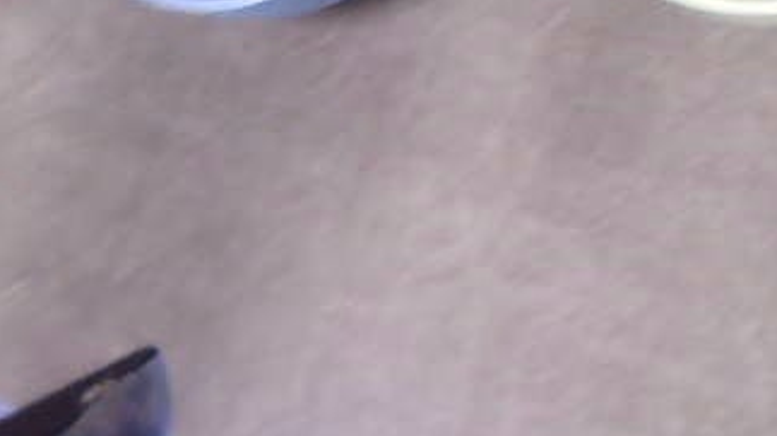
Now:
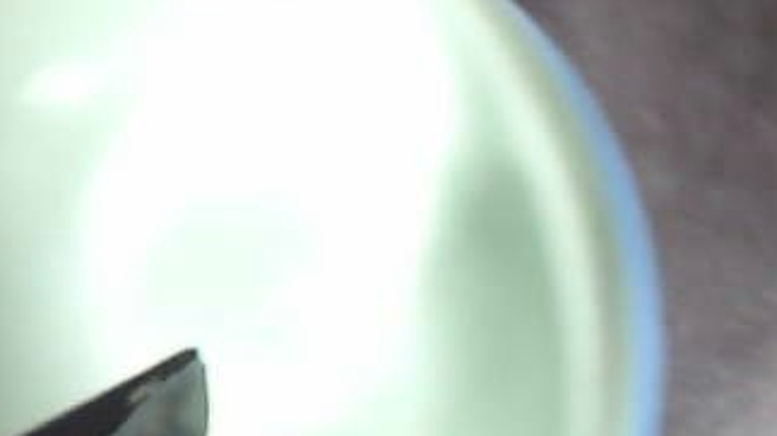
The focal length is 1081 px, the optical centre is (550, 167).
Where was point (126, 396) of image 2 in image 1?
on the gripper
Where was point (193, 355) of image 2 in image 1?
on the gripper
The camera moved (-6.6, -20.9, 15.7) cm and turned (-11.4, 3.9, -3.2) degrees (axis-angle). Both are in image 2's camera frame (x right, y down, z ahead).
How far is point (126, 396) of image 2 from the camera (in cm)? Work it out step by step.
Match in image 1: it moves with the camera, so can't triangulate
Depth by eye: about 11.3 cm
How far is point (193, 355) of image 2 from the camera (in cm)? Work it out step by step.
Match in image 1: it moves with the camera, so can't triangulate
Depth by eye: about 12.6 cm
